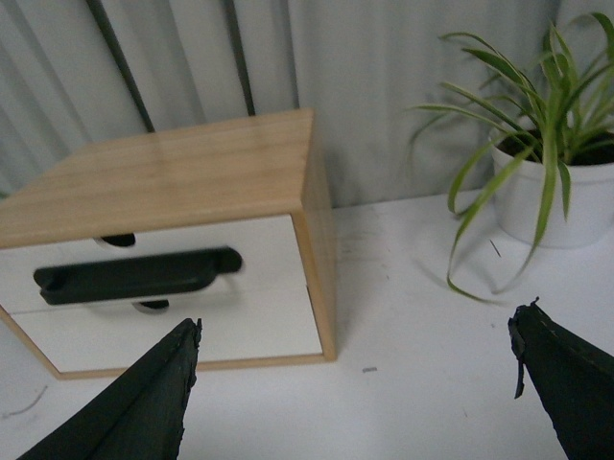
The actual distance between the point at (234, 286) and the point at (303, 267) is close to 3 inches.
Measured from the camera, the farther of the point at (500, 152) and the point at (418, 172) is the point at (418, 172).
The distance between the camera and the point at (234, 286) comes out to 14 inches.
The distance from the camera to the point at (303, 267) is 13 inches.
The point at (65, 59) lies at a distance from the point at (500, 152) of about 23 inches.
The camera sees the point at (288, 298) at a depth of 14 inches.
